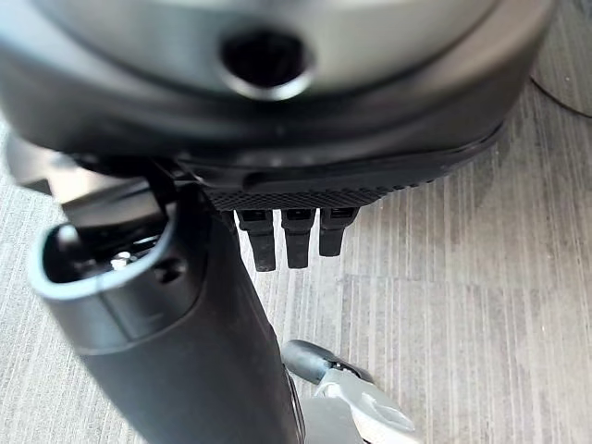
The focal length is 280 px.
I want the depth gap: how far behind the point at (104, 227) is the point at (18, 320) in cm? 65.5cm
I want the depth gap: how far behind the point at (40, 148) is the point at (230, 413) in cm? 2.4cm
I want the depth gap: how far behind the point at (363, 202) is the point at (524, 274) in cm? 49.7cm
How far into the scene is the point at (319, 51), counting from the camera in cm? 4.5cm
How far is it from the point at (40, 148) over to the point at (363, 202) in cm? 8.0cm
